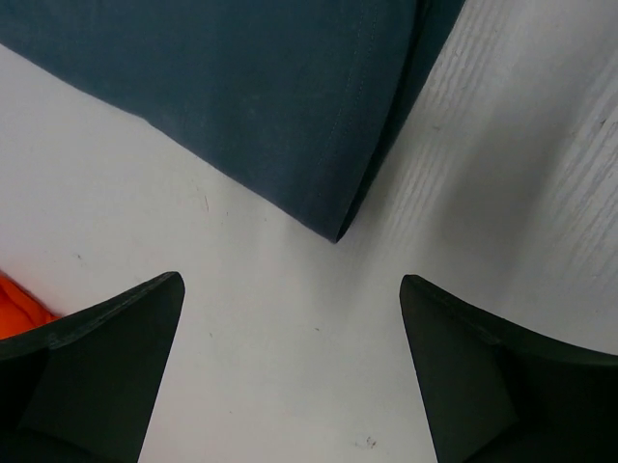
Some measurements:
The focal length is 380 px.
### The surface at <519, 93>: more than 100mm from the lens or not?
yes

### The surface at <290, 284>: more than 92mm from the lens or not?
yes

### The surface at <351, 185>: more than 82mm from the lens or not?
yes

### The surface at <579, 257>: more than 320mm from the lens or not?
no

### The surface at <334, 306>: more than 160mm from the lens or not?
yes

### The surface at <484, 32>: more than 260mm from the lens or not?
no

